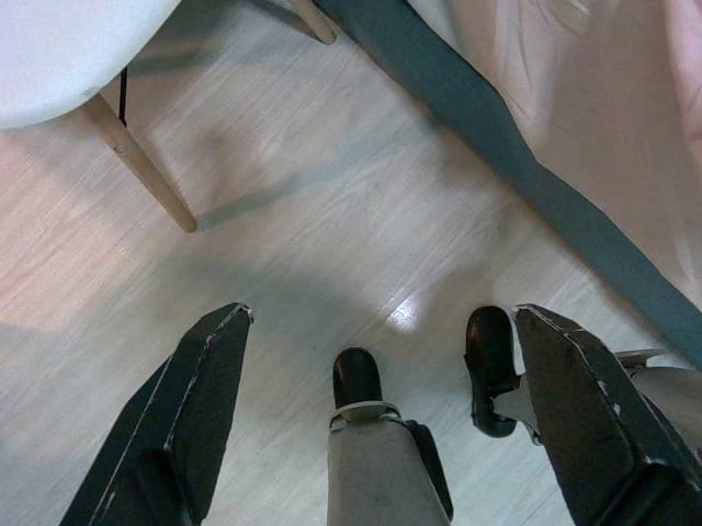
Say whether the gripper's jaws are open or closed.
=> Open.
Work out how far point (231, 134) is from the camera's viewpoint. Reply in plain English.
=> I'd estimate 65.5 cm.
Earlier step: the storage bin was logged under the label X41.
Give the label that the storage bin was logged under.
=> The storage bin was logged under the label X41.
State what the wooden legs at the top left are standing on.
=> The wooden legs are standing on the light wood-look floor.
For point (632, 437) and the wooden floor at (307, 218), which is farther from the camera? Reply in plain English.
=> The wooden floor at (307, 218), I'd say.
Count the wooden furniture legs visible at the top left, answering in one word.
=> Two
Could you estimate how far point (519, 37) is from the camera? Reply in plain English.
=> Somewhere near 37.4 cm.
